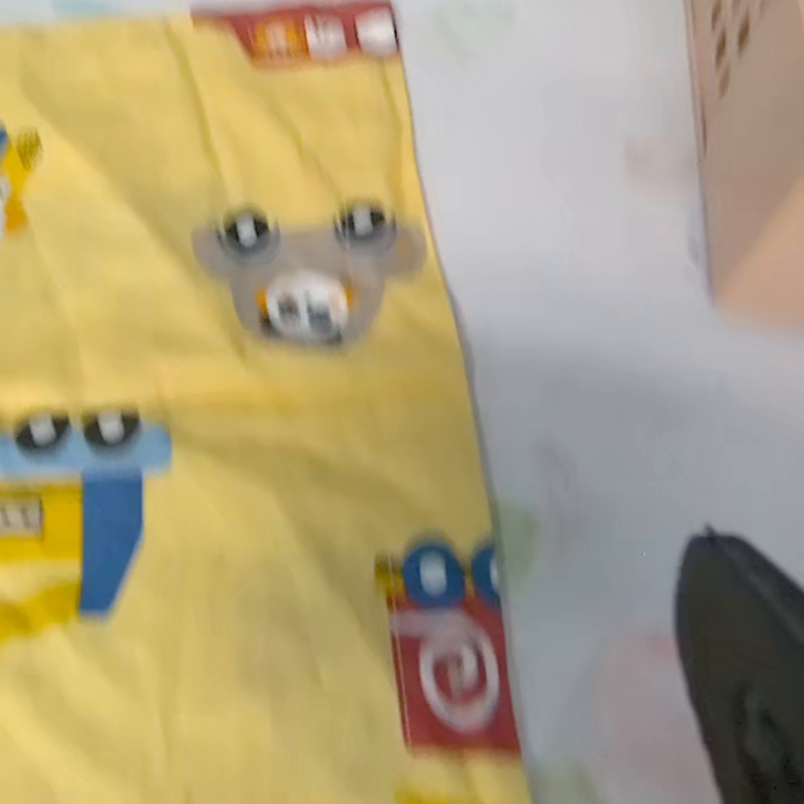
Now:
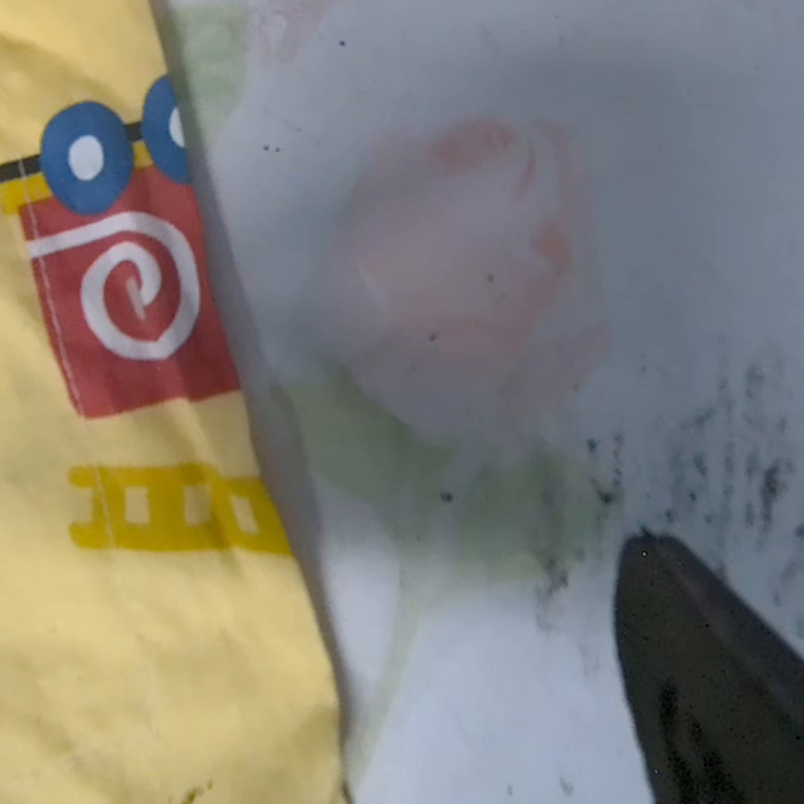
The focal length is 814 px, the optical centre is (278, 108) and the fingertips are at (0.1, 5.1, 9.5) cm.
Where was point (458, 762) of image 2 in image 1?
out of view
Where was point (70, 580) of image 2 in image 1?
out of view
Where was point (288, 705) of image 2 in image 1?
out of view
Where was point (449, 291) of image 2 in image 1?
[653, 735]
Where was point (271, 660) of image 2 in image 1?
out of view
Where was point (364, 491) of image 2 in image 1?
out of view
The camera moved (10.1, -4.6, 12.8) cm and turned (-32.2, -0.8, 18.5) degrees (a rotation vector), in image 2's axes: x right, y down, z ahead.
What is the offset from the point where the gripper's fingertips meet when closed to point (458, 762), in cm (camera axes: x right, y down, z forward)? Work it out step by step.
In image 1: out of view, so can't triangulate
Estimated depth ~ 12.4 cm
Right of the camera ~ 2.7 cm
Down from the camera ~ 9.3 cm
Offset = (right, down, depth) - fingertips = (2.7, 9.3, 12.4) - (0.1, 5.1, 9.5) = (2.6, 4.2, 2.9) cm
Would closing now pinch that exact spot? no
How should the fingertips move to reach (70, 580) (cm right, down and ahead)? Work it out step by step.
In image 1: out of view, so can't triangulate
Estimated depth ~ 13.8 cm
Right of the camera ~ -3.6 cm
Down from the camera ~ 7.5 cm
Offset = (right, down, depth) - fingertips = (-3.6, 7.5, 13.8) - (0.1, 5.1, 9.5) = (-3.7, 2.4, 4.3) cm
Would closing now pinch that exact spot? no
